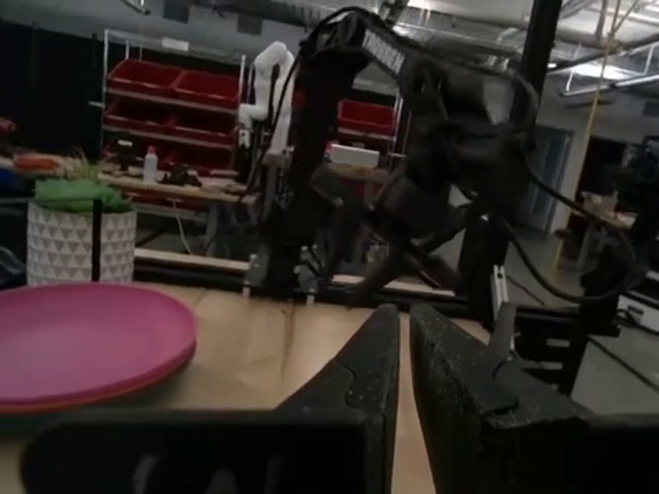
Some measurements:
**Question:** Say the depth of point (574, 353). Measure in metres.
**Answer:** 0.79 m

**Question:** Estimate, in the real 3D scene, the distance from point (574, 353) to point (433, 136). Measure in metres.
**Answer:** 0.59 m

**Question:** How far are point (63, 137) and point (584, 331) from each other? Measure in metres.
**Answer:** 3.99 m

**Question:** For this image, determine the depth of point (433, 136). Measure in metres.
**Answer:** 0.43 m

**Question:** What's the z-distance of point (584, 331) from the camera? Measure in metres.
**Answer:** 0.79 m

**Question:** As seen in the photo, which lies farther from the camera: point (575, 77) or point (242, 231)?
**Answer:** point (575, 77)

**Question:** distance camera point (63, 137)
Measure in metres.
**Answer:** 3.68 m

**Question:** How much distance separates the camera from point (634, 310)? Measure in metres.
**Answer:** 3.46 m

